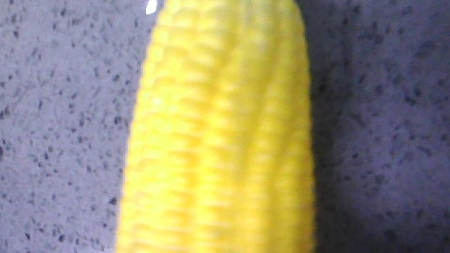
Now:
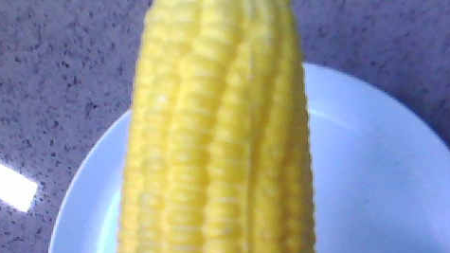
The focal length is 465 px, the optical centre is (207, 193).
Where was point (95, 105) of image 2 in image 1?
out of view
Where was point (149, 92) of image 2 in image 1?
moved
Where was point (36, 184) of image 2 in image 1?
out of view
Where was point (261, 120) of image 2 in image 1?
moved
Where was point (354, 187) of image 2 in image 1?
out of view
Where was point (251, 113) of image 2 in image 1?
moved
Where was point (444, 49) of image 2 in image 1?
out of view
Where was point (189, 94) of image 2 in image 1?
moved
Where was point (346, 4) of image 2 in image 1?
out of view
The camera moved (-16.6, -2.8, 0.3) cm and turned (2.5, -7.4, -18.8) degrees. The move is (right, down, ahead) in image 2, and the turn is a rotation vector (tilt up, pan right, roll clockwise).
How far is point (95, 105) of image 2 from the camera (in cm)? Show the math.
In image 1: out of view, so can't triangulate
Depth by eye ~ 24.6 cm
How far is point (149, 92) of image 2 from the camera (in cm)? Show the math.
In image 1: it moved, so can't triangulate
Depth by eye ~ 9.6 cm
